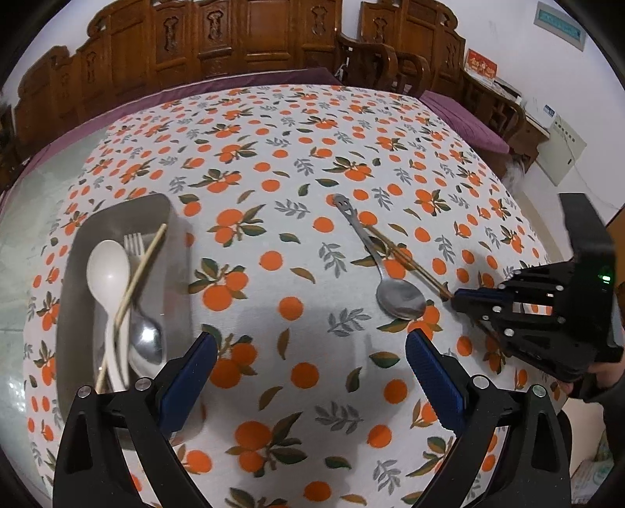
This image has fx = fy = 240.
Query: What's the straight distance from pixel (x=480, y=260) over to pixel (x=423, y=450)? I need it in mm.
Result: 228
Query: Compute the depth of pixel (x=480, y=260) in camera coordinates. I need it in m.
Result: 0.249
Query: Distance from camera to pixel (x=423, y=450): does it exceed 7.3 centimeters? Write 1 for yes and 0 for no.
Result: 1
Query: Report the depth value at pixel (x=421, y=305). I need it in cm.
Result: 20.1
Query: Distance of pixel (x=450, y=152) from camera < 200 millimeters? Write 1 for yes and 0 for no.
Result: 0
